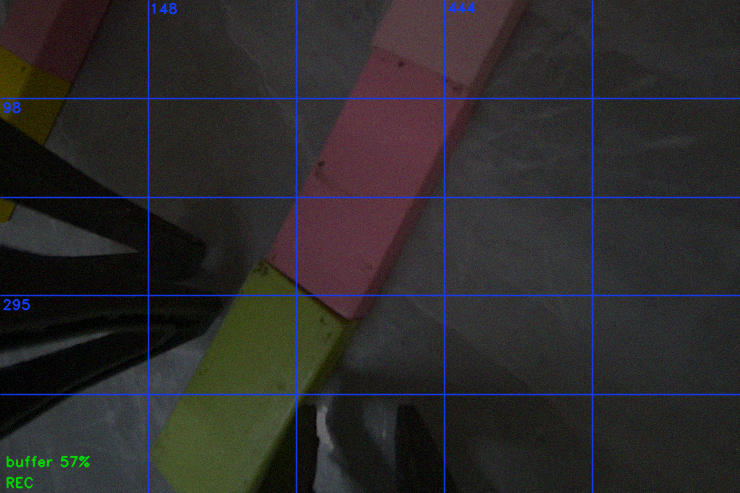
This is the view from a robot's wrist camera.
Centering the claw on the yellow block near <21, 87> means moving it 0.13 meters left and 0.06 meters up.
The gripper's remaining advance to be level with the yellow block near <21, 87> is 0.08 meters.
